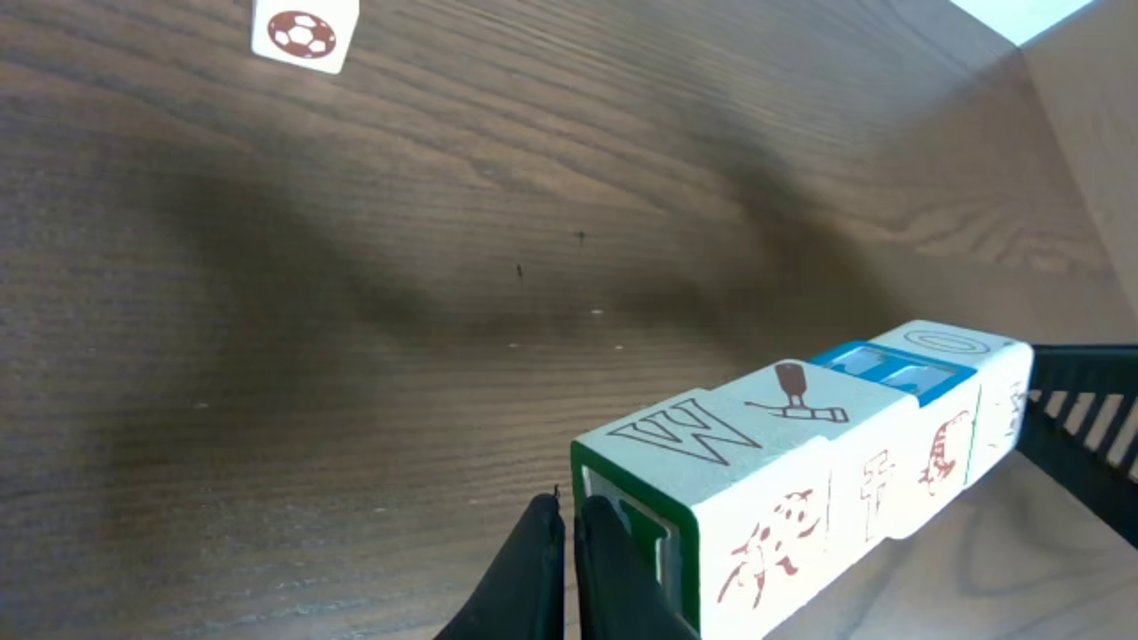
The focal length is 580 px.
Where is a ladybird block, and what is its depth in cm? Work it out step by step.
Pixel: (303, 27)
Edge pixels: (253, 36), (351, 36)
Size in pixels = 351 - 253 = 98 px
Physical size ≈ 3.1 cm
Distance = focal length × physical size / size in pixels = 580 × 3.1 / 98 = 18.3 cm
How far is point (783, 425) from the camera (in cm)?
9.9
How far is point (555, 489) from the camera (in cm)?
20.5
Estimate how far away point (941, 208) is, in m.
0.472
